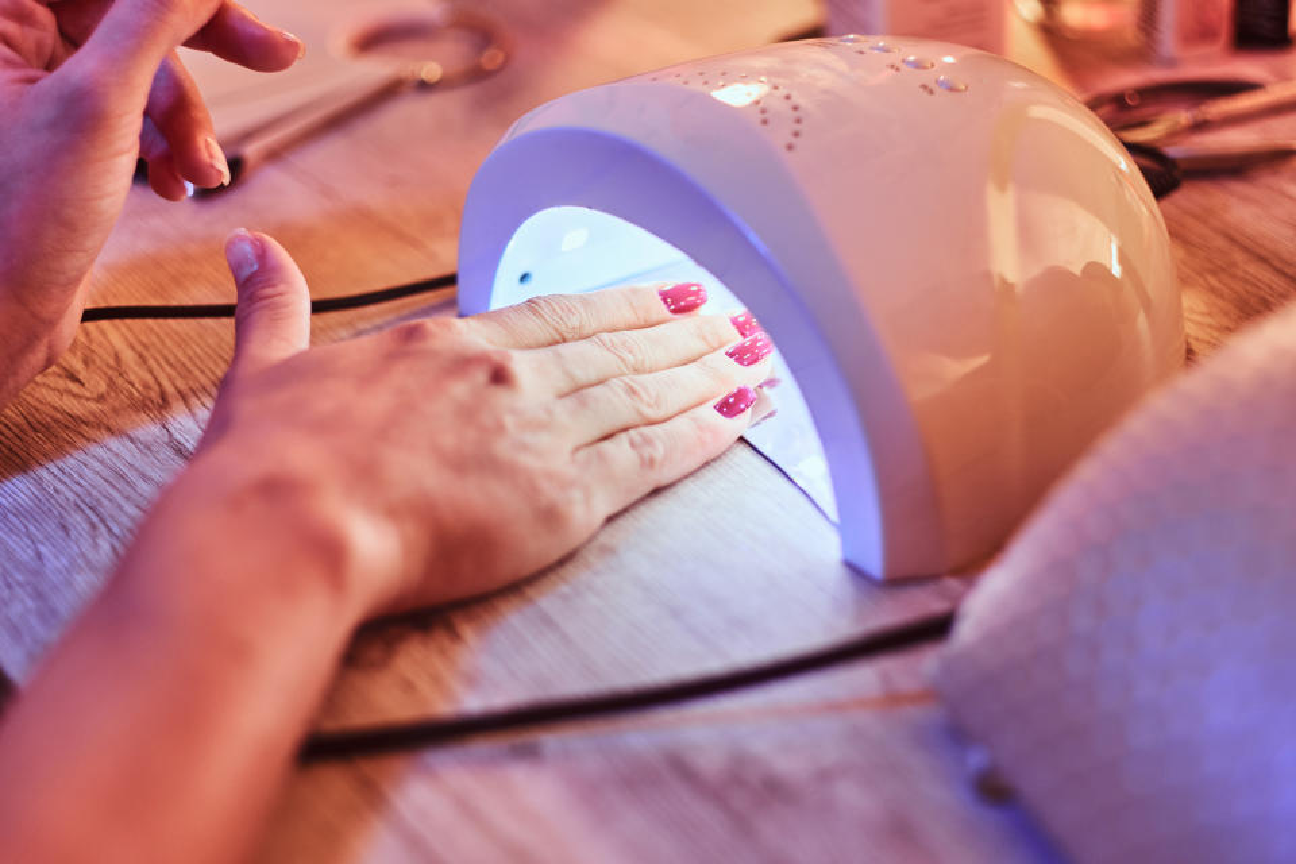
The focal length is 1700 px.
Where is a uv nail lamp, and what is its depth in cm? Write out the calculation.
Location: (864, 263)
Edges: (513, 128), (1161, 377)
Span in the image = √((1161 - 513)² + (377 - 128)²) = 694 px
Real span ≈ 20.0 cm
Distance = focal length · real span / span in the image = 1700 · 20.0 / 694 = 49.0 cm
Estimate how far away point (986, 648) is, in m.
0.43
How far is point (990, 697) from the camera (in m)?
0.43
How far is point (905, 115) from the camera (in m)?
0.50
